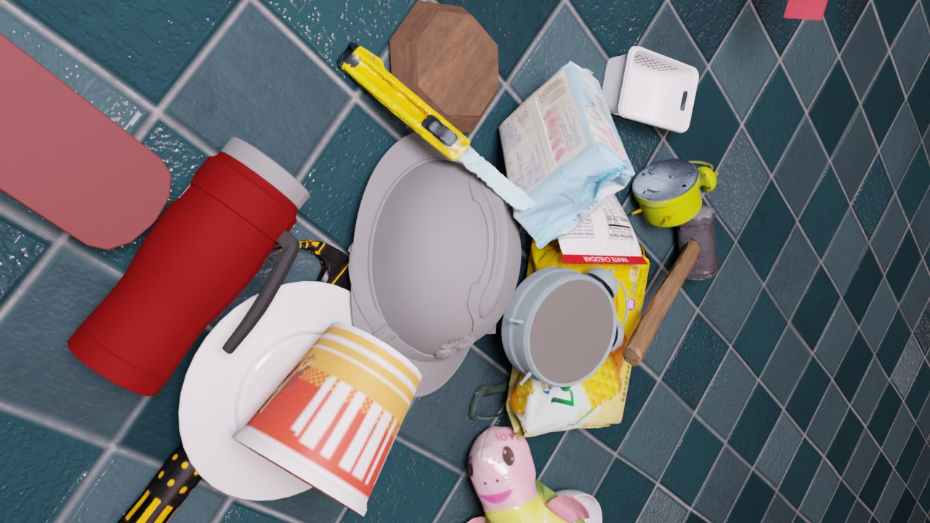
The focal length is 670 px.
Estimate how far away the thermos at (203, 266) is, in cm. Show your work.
Edges: (275, 162), (102, 377)
Actual span across the line of sight ≈ 21.8 cm
Span in pixels = √((275 − 102)² + (377 − 162)²) = 276 px
Depth = focal length × actual span / span in pixels = 670 × 21.8 / 276 = 52.9 cm
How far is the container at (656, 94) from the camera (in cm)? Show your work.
Edges: (604, 74), (695, 100)
Actual span across the line of sight ≈ 11.5 cm
Span in pixels = √((695 − 604)² + (100 − 74)²) = 95 px
Depth = focal length × actual span / span in pixels = 670 × 11.5 / 95 = 81.1 cm
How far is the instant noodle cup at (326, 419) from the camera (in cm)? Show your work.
Edges: (382, 342), (298, 478)
Actual span across the line of sight ≈ 13.6 cm
Span in pixels = √((382 − 298)² + (478 − 342)²) = 160 px
Depth = focal length × actual span / span in pixels = 670 × 13.6 / 160 = 57.0 cm
